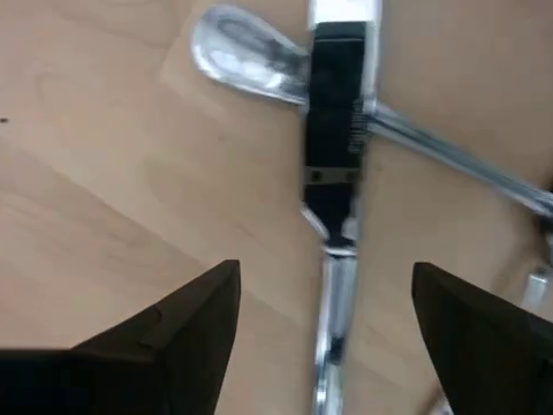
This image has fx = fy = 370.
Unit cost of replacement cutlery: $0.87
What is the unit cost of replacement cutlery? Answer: $0.87 each
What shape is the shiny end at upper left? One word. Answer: Rounded
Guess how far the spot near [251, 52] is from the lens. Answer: 11.0 centimetres
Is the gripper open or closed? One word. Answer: Open
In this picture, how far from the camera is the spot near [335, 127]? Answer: 11.3 centimetres
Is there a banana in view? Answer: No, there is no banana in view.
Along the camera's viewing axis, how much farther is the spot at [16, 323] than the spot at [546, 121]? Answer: 5.0 centimetres
